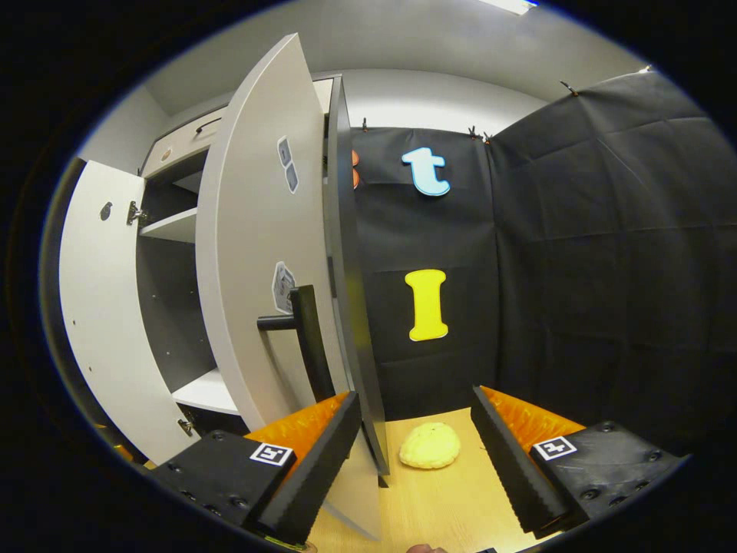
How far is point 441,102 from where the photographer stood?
112.0 centimetres

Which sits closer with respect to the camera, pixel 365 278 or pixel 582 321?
pixel 582 321

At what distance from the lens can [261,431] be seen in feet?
0.287

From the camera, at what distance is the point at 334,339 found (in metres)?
0.333

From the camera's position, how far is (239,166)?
0.408ft

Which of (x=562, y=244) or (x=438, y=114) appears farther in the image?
(x=438, y=114)

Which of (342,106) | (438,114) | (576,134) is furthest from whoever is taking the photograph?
(438,114)

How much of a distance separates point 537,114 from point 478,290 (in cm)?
97.9

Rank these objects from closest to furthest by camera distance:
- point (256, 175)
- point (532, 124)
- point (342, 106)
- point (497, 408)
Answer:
point (497, 408) < point (256, 175) < point (342, 106) < point (532, 124)

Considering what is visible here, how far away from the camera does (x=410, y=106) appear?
1.095 m

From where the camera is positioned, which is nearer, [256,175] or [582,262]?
[256,175]

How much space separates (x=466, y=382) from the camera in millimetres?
1008

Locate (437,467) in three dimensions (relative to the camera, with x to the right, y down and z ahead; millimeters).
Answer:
(159, 596, 463)

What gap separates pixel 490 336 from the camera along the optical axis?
101.3 centimetres

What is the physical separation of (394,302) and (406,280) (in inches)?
4.43

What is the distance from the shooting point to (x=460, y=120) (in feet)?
3.623

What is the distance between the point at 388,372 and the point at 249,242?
3.219 ft

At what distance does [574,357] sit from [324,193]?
3.180ft

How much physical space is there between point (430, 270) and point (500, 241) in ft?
1.233

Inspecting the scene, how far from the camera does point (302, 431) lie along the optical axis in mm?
93

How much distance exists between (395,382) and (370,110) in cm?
154.9

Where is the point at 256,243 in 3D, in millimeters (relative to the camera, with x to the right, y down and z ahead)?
(-76, -25, 152)

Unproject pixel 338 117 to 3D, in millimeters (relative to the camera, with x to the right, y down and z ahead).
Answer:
(-70, -335, 371)
